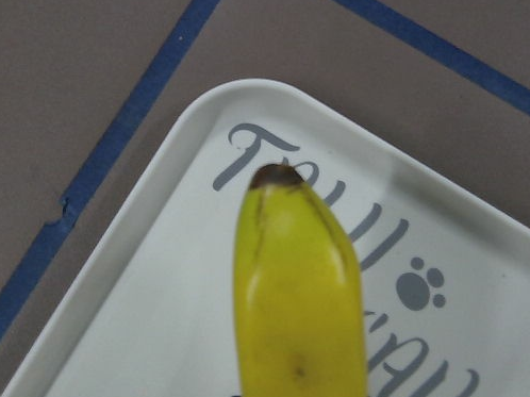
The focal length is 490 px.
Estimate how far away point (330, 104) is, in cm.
19.8
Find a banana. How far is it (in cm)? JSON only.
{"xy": [299, 305], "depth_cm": 13.2}
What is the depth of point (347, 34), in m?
0.202
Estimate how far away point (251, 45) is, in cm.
20.0
